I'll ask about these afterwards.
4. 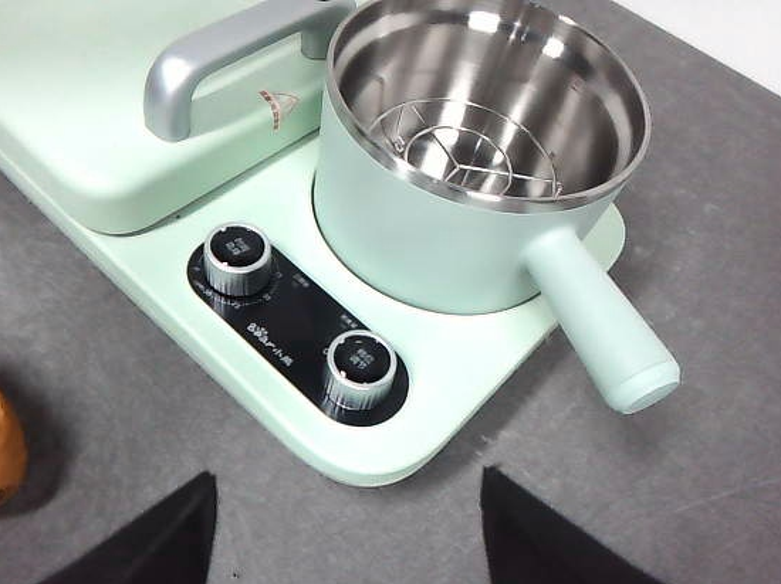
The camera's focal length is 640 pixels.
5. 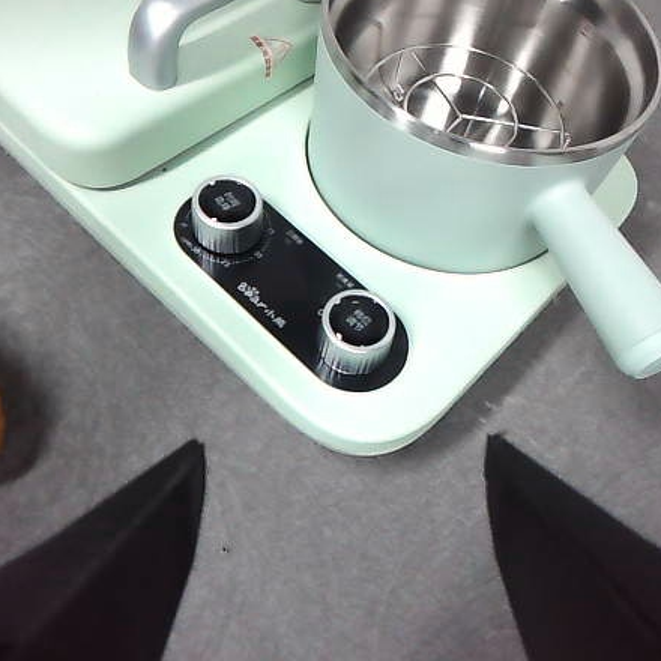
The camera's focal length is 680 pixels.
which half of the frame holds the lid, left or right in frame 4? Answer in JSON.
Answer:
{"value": "left"}
